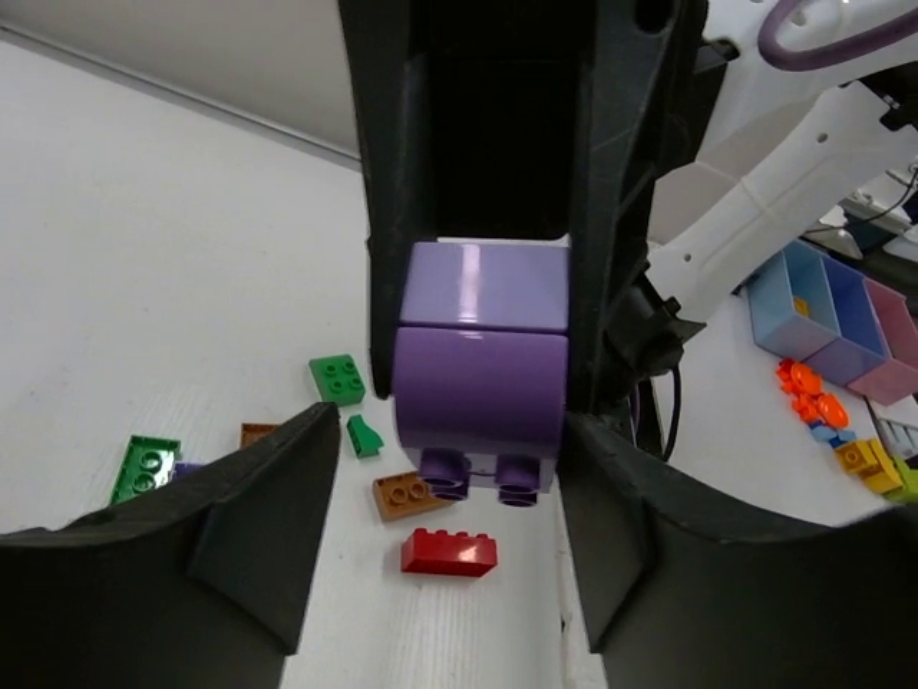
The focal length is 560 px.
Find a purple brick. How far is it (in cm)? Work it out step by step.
Pixel: (464, 286)
Edges: (406, 284), (567, 290)
Apparent size = √((567 − 406)² + (290 − 284)²) = 161 px
True size ≈ 3.1 cm
Depth = focal length × true size / apparent size = 560 × 3.1 / 161 = 10.8 cm
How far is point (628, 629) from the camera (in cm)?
8.4
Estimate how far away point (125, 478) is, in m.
0.364
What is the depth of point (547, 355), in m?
0.102
